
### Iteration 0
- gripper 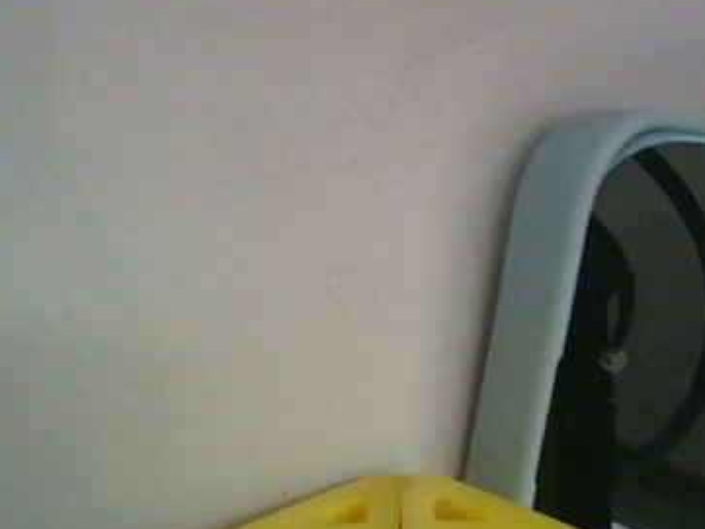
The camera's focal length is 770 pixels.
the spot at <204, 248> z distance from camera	7cm

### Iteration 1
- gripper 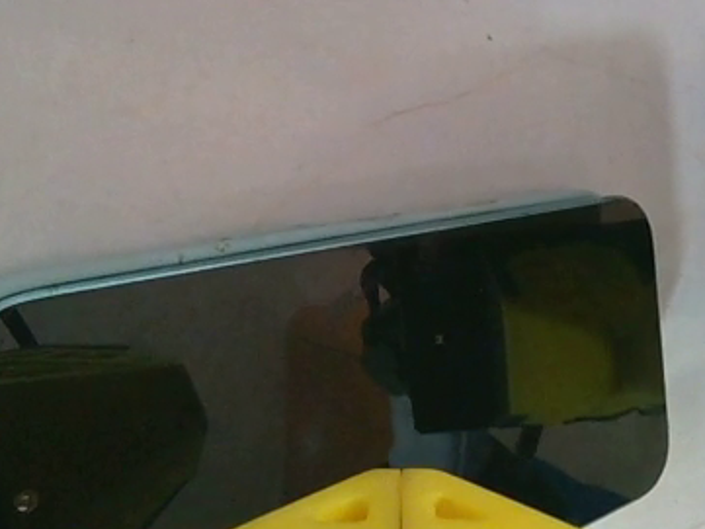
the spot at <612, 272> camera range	18cm

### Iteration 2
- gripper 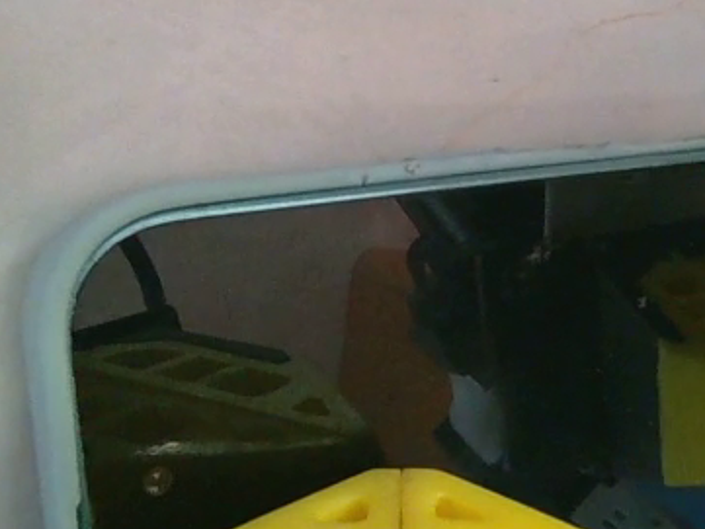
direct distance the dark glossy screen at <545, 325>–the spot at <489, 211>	2cm
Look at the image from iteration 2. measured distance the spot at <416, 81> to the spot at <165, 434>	6cm

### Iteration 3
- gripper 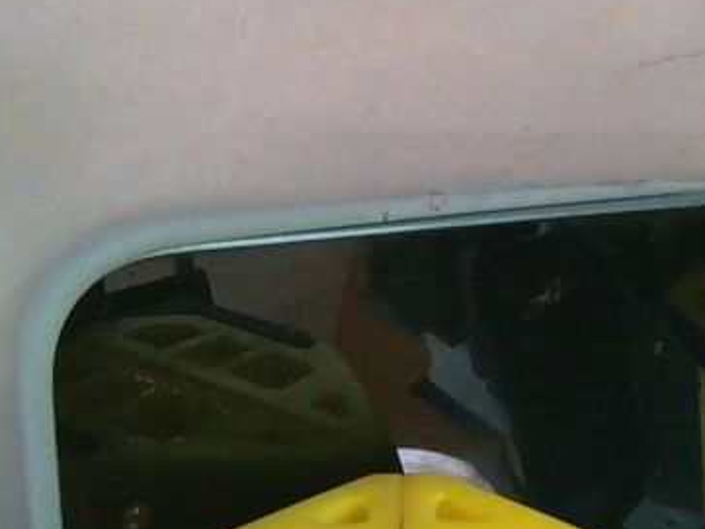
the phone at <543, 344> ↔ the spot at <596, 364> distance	1cm
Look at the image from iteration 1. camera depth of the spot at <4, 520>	11cm
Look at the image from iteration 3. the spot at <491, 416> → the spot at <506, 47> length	5cm
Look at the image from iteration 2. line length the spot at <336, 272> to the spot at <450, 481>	3cm
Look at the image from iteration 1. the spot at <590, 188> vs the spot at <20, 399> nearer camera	The spot at <20, 399>
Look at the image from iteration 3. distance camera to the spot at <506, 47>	10cm
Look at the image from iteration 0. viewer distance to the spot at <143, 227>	7cm
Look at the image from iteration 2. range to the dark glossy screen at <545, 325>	12cm
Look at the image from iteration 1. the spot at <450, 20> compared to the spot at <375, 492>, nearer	The spot at <375, 492>
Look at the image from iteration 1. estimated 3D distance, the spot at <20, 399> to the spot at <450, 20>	11cm
